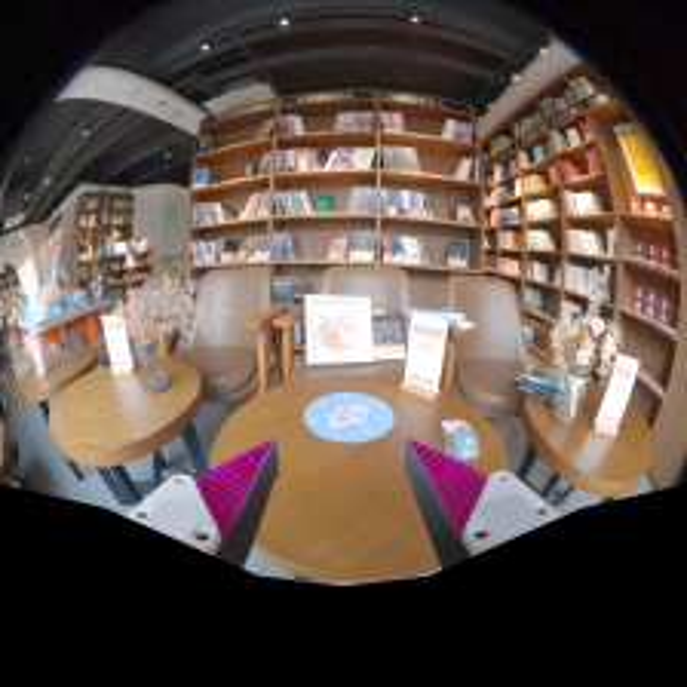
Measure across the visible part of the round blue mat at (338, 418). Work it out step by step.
Real size ≈ 19.9 cm
Opposite edges: (305, 418), (394, 418)
Size in pixels = 394 - 305 = 89 px
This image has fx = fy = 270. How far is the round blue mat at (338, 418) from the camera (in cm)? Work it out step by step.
Depth = focal length × real size / size in pixels = 270 × 19.9 / 89 = 60.4 cm
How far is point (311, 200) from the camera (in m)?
2.158
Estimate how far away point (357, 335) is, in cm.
115.5
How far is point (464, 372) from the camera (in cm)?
105.4
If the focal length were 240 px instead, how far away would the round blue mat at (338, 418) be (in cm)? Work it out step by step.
Depth = focal length × real size / size in pixels = 240 × 19.9 / 89 = 53.7 cm
